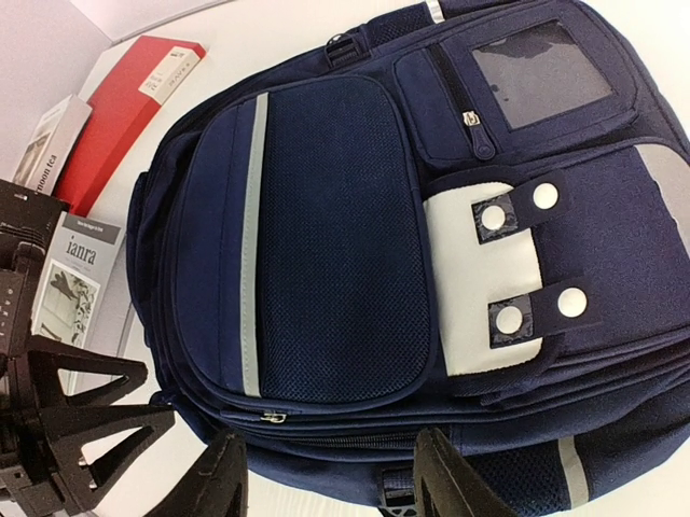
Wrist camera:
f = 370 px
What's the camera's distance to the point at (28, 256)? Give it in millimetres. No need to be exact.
The depth is 115 millimetres.
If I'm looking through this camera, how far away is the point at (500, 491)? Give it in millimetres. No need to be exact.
159 millimetres.
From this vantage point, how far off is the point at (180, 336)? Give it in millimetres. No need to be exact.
Its depth is about 221 millimetres.
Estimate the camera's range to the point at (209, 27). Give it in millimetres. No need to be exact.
Roughly 447 millimetres.
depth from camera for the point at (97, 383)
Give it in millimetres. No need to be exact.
283 millimetres, roughly.
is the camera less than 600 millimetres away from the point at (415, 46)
yes
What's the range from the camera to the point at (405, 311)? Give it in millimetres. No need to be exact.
Roughly 192 millimetres from the viewpoint.
